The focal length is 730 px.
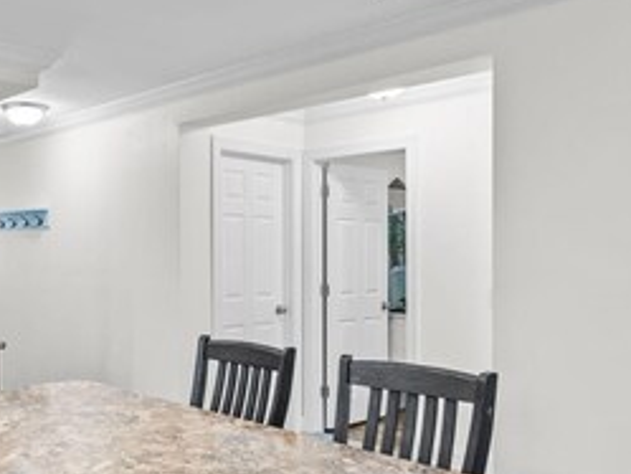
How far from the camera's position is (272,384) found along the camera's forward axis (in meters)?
2.22

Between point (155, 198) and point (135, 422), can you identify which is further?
point (155, 198)

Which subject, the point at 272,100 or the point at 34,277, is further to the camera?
the point at 34,277

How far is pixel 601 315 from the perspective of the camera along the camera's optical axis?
307 centimetres

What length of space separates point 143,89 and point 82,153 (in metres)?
0.99

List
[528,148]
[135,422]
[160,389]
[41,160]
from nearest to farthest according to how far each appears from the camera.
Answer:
1. [135,422]
2. [528,148]
3. [160,389]
4. [41,160]

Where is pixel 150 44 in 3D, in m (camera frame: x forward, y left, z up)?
(3.73, 0.87, 1.00)

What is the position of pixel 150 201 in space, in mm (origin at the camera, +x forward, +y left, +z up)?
(4807, 1130, 239)

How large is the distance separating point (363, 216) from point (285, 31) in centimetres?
241

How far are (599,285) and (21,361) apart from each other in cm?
450

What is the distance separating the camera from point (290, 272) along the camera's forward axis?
5.52 m

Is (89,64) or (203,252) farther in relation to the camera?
(203,252)

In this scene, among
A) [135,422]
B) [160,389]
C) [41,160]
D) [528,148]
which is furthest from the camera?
[41,160]

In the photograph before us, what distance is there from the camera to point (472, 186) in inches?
190

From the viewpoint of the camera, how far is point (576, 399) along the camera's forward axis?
311cm

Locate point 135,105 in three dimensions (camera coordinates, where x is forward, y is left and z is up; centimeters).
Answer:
(484, 124, 89)

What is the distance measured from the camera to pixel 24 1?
9.87ft

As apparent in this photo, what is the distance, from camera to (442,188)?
4927mm

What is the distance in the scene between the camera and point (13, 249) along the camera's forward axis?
5958 millimetres

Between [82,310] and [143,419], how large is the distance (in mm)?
3627

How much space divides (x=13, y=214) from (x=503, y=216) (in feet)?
13.9

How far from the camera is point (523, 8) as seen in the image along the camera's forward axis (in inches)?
129

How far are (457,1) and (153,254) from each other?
2.48m
